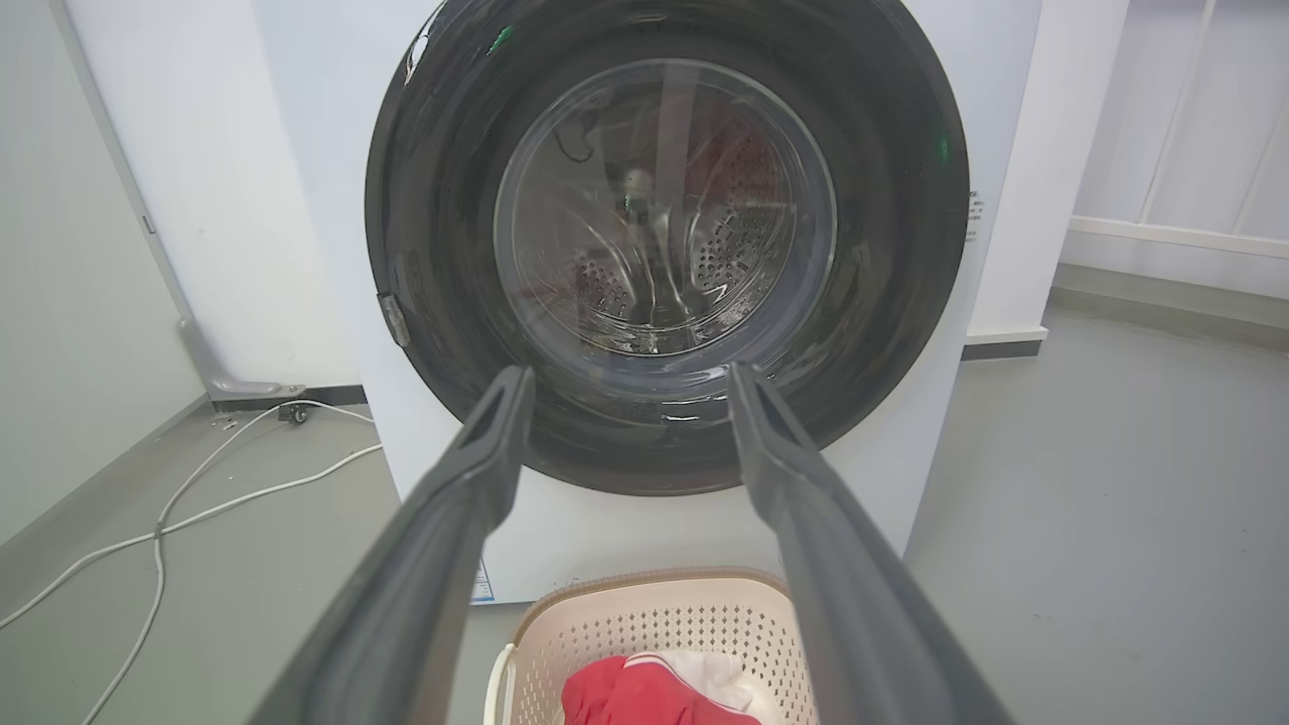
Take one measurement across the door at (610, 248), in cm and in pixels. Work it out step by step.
Physical size: about 48.5 cm
Edges: (369, 248), (962, 248)
Size in the image = 962 - 369 = 593 px
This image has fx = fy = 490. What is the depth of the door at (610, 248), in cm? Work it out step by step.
Distance from the camera = focal length * physical size / size in the image = 490 * 48.5 / 593 = 40.1 cm
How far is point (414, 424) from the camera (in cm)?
50.2
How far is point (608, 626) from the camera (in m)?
0.528
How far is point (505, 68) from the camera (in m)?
0.350
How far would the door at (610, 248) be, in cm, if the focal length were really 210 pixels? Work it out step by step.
Distance from the camera = focal length * physical size / size in the image = 210 * 48.5 / 593 = 17.2 cm
